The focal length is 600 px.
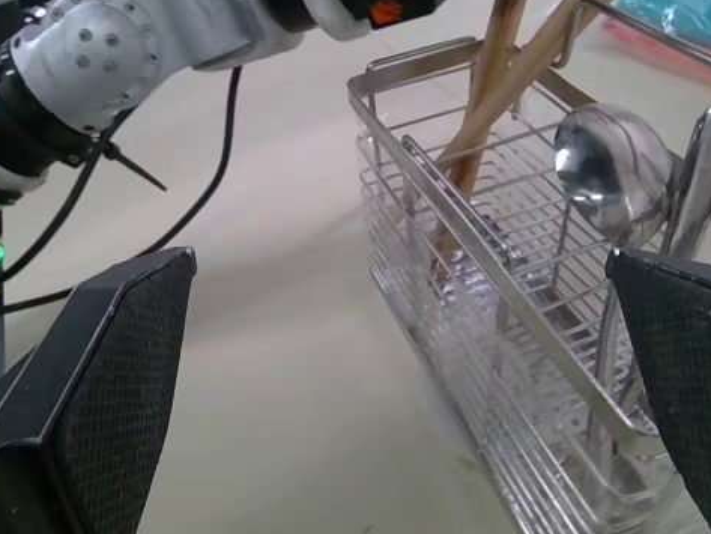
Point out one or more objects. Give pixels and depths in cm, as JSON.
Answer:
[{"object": "metal spoon", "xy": [609, 160], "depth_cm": 20.4}]

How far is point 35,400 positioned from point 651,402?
8.6 centimetres

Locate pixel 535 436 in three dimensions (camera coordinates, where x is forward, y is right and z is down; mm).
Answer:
(213, 62, 59)

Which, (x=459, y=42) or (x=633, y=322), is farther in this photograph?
(x=459, y=42)

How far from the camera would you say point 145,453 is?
7.6 cm

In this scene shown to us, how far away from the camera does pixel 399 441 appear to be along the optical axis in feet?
0.97

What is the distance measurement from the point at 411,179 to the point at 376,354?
130mm

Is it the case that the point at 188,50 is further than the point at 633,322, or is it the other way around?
the point at 188,50

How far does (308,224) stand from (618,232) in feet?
0.78

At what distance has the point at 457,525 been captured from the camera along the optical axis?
0.27 meters

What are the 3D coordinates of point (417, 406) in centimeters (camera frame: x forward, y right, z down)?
(30.8, 3.1, 7.1)

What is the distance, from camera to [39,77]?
24.3 centimetres

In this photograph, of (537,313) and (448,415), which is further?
(448,415)

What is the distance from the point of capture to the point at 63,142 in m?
0.27

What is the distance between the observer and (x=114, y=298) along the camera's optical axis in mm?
72

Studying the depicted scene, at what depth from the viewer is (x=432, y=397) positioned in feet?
1.02

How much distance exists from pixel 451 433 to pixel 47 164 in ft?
0.78

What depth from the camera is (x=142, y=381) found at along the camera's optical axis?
0.08 metres
